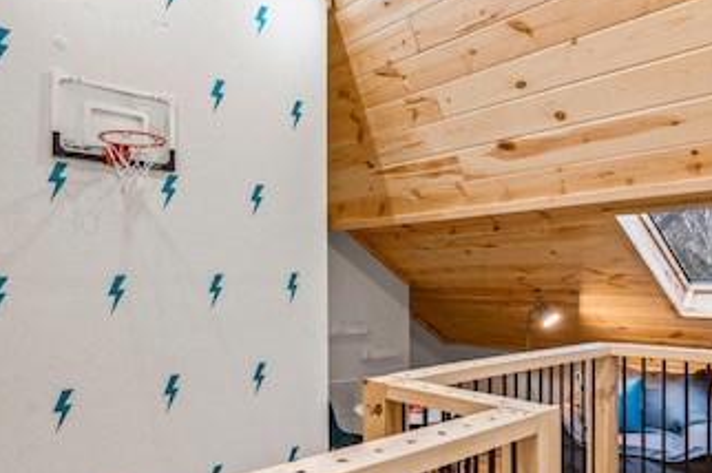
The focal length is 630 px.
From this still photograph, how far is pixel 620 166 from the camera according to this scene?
250 centimetres

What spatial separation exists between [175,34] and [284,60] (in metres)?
0.53

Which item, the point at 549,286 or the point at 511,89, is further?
the point at 549,286

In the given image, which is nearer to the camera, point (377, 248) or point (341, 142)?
point (341, 142)

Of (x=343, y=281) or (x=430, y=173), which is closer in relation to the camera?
(x=430, y=173)

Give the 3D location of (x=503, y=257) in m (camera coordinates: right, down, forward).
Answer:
(0.88, 0.14, 3.76)

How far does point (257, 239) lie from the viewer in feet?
9.12

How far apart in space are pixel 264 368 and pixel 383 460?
1.89 m

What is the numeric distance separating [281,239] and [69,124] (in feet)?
3.23

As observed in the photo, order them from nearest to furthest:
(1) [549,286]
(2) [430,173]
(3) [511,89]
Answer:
(3) [511,89], (2) [430,173], (1) [549,286]

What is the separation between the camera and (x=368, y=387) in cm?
145

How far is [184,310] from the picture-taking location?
251cm

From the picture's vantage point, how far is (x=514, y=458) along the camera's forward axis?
1.20 metres

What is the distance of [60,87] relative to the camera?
7.43ft

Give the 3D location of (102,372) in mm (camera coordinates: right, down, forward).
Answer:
(-927, 506, 2285)

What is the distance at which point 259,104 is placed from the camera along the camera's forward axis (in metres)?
2.83

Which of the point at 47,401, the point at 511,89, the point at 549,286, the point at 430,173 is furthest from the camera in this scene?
the point at 549,286

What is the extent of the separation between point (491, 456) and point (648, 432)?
2858mm

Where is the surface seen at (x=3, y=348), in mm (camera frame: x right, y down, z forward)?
(-1162, 375, 2069)

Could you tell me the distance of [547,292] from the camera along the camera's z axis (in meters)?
3.88

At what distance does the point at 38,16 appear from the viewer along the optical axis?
2235 millimetres

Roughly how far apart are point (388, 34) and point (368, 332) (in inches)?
87.0

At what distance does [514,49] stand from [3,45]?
181 cm
